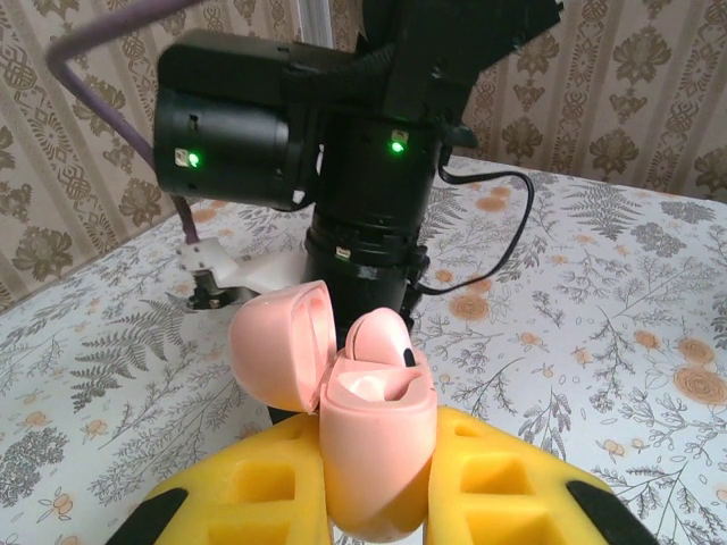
### Looking at this photo, what's the depth of the charging case @ 381,437? Report lengths in centimeters. Round it. Answer in JSON.
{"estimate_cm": 7}

### I need to know if the spot at pixel 294,18 is closer than 40 cm to the camera. Answer in JSON.
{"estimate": false}

### Which is nearer in depth, the spot at pixel 323,229 or the spot at pixel 251,495? Answer in JSON.
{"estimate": "spot at pixel 251,495"}

